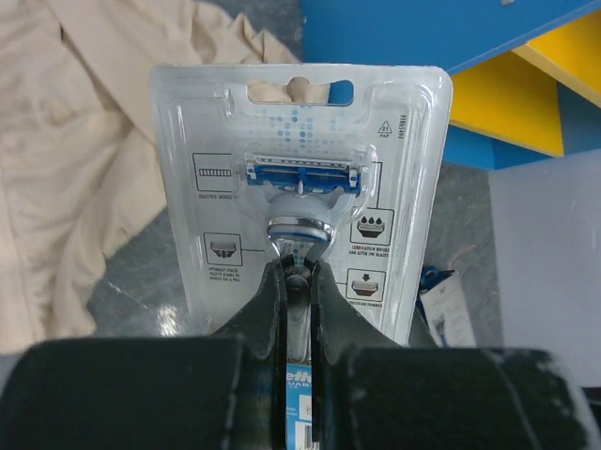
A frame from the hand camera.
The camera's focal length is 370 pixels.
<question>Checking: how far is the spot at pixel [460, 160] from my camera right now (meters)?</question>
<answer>0.711 m.</answer>
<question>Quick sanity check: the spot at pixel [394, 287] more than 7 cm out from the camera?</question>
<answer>Yes.</answer>
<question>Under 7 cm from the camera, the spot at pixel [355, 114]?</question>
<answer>No.</answer>
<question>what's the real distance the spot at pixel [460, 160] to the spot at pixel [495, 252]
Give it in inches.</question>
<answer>8.8 in.</answer>
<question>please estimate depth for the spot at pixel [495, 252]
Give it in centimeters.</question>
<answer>78.4 cm.</answer>
